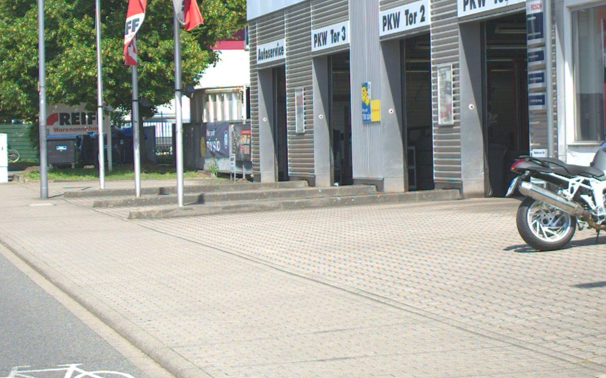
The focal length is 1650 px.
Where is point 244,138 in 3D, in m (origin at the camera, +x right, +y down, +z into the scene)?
(-1.68, -1.44, 47.38)

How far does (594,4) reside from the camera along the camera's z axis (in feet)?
78.3

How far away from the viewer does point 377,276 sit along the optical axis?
51.4 ft

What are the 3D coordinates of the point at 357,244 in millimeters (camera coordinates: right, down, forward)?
(641, 649, 19434)

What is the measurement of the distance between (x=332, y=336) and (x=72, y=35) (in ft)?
125

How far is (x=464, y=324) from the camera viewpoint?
12160 millimetres

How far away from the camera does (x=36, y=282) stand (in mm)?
16956

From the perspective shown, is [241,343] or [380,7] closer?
[241,343]

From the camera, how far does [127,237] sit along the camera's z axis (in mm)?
22673

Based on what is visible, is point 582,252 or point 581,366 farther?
point 582,252

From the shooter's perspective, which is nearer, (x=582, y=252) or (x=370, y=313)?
(x=370, y=313)

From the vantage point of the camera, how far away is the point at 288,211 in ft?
89.5

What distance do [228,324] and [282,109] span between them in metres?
30.3

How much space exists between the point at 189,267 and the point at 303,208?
10.1 metres

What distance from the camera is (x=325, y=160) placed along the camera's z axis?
3815 cm

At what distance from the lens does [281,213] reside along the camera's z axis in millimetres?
26678

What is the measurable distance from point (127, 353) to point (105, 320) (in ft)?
6.69

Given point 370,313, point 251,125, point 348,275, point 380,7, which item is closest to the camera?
point 370,313

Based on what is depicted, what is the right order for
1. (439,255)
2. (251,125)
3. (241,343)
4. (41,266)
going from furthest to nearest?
(251,125) → (41,266) → (439,255) → (241,343)

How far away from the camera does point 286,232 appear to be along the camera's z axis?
72.6 feet

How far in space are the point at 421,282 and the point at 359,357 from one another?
14.6 feet

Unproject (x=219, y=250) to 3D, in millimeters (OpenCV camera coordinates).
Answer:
(-996, 734, 19664)

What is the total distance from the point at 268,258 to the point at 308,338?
6797 mm
